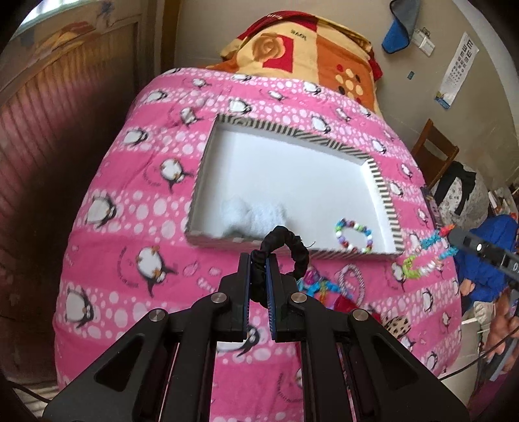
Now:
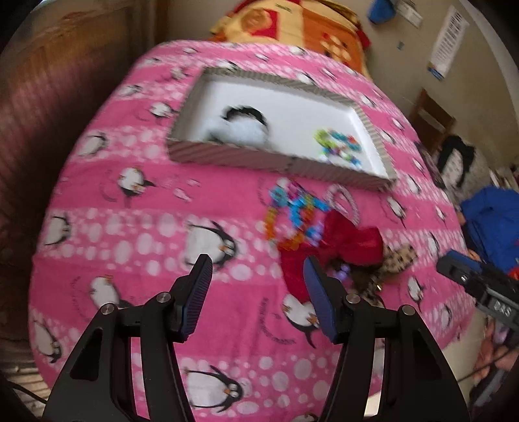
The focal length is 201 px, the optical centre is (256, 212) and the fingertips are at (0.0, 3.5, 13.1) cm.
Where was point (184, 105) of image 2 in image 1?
[198, 171]
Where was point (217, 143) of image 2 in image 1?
[239, 240]
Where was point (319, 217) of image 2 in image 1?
[331, 299]
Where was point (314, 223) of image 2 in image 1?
[325, 305]
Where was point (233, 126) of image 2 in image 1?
[254, 214]
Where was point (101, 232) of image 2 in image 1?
[128, 319]
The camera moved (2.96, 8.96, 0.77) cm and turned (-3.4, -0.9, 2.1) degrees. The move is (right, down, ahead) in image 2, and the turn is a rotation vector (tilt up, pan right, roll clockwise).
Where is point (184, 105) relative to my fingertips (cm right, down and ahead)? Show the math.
Same point in image 1: (198, 171)
Lens distortion: too large to triangulate
Estimated depth ≈ 23.8 cm
Right of the camera ≈ -10.1 cm
Down from the camera ≈ -14.9 cm
Offset = (right, down, depth) - fingertips = (-10.1, -14.9, 23.8) - (0.0, 3.5, 13.1) = (-10.1, -18.4, 10.7) cm
Would the fingertips close on that exact spot? no
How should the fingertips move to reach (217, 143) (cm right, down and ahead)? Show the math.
Same point in image 1: (239, 240)
Lens distortion: small
Corrected for the turn = (239, 240) rotated by (3.4, 0.9, -2.1) degrees = (243, 228)
Disparity in y = 228 - 143 = 85 px
Pixels from centre = 228 - 212 = 16 px
Depth = (focal length × move down - pixels from centre × move ahead) / disparity = (201 × 8.96 - 16 × 0.77) / 85 = (1800.96 - 12.32) / 85 = 1788.64 / 85 = 21.0 cm
Right of the camera ≈ -4.4 cm
Down from the camera ≈ -7.6 cm
Offset = (right, down, depth) - fingertips = (-4.4, -7.6, 21.0) - (0.0, 3.5, 13.1) = (-4.4, -11.1, 7.9) cm
Would the fingertips close on that exact spot? no
